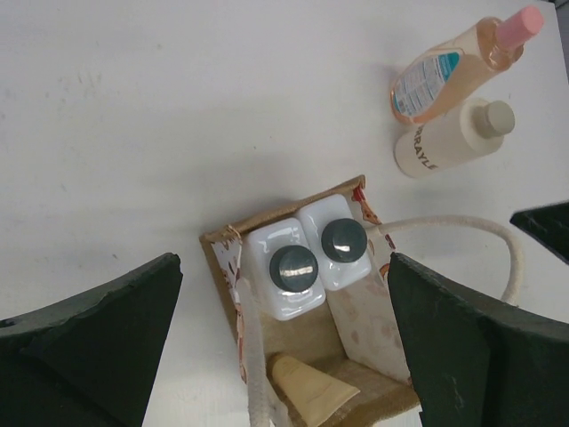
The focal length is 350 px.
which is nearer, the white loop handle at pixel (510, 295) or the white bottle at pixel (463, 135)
The white loop handle.
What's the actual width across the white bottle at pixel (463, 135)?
6.2 centimetres.
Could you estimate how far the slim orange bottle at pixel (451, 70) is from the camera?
41.7 centimetres.
